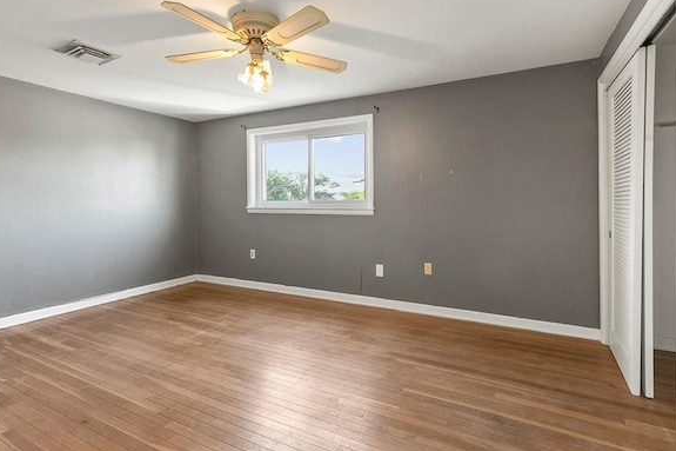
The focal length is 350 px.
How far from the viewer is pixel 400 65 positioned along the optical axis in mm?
2858

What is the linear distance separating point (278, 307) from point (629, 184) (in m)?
3.11

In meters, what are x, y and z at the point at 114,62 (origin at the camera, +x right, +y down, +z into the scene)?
(-1.79, -1.30, 2.82)

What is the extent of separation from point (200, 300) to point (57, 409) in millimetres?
2096

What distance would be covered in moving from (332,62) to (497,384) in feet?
7.32

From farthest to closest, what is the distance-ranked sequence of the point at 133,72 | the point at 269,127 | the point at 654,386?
the point at 269,127, the point at 133,72, the point at 654,386

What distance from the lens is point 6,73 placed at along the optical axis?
3.07m

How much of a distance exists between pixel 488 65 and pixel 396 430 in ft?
9.03

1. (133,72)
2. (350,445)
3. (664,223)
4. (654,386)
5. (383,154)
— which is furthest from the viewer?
(383,154)

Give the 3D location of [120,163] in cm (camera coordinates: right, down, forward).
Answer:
(-254, -73, 414)

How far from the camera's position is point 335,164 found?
4087 mm

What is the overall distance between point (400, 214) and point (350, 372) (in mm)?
1747

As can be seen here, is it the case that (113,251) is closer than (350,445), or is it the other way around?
(350,445)

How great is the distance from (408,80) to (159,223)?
11.5 feet

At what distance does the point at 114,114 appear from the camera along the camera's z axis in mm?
4047

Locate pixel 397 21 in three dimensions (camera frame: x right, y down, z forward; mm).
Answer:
(372, -1265, 2152)

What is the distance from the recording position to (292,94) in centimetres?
369

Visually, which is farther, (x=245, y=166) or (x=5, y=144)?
(x=245, y=166)

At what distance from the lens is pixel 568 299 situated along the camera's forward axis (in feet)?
9.52

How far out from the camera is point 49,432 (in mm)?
1765

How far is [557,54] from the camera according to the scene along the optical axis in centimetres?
265

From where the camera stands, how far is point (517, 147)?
304cm
